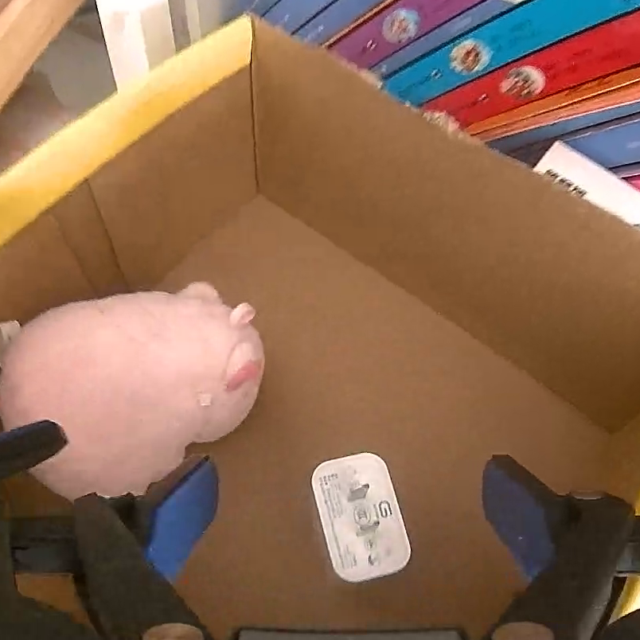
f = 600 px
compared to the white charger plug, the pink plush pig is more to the left in this shot.
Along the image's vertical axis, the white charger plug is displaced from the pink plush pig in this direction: down.
